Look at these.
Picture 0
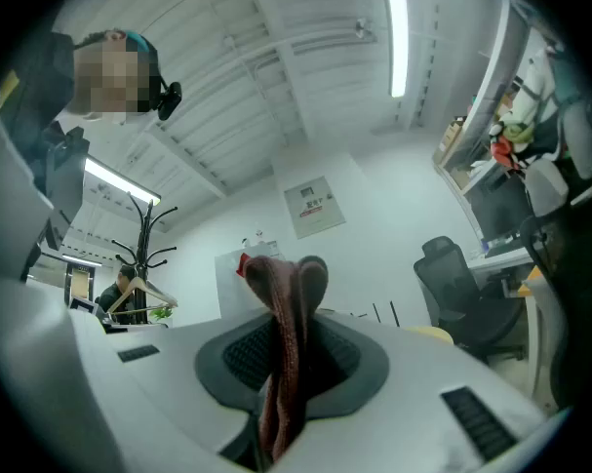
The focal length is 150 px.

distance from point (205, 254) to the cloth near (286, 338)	7ft
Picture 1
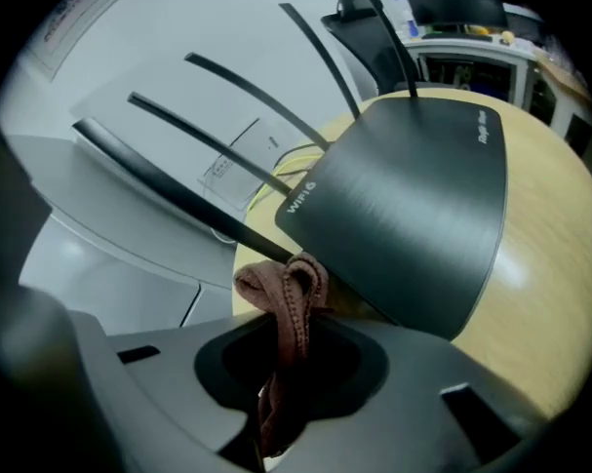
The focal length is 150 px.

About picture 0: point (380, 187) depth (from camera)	5ft
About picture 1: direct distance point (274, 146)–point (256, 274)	2ft
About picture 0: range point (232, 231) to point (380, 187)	6ft
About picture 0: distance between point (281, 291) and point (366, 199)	5ft
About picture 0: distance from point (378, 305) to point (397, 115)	9ft
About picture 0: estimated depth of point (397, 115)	5ft
